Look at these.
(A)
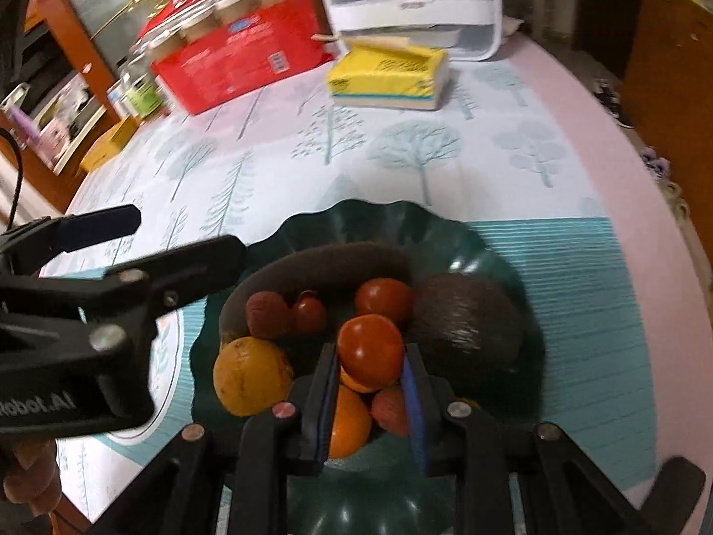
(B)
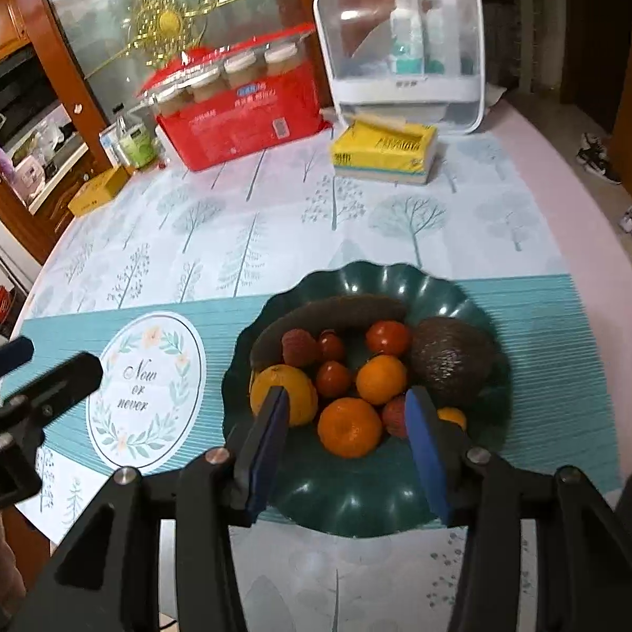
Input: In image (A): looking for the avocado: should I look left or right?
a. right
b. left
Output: a
